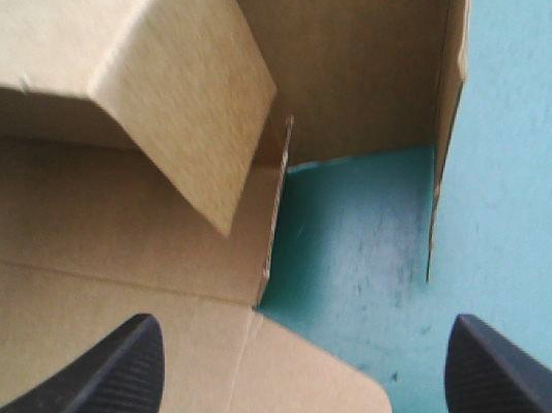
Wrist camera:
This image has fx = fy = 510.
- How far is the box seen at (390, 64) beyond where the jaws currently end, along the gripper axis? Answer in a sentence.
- Counting only the direction the gripper points, the box seen at (390, 64) is ahead of the jaw tips by 18.4 cm.
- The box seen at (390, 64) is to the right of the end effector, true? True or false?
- True.
